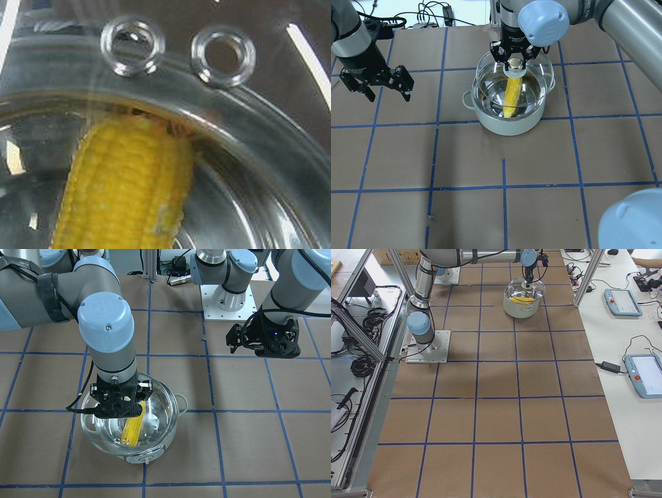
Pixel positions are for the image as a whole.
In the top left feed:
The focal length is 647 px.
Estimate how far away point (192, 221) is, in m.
0.287
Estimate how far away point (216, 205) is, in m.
0.275
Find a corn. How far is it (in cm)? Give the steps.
Location: (119, 214)
Endpoints: (60, 204), (176, 237)
Size in pixels = sqrt((176 - 60)^2 + (237 - 204)^2) = 121 px
Actual size: about 5.1 cm
Depth = focal length * actual size / size in pixels = 647 * 5.1 / 121 = 27.3 cm
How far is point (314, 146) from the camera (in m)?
0.218
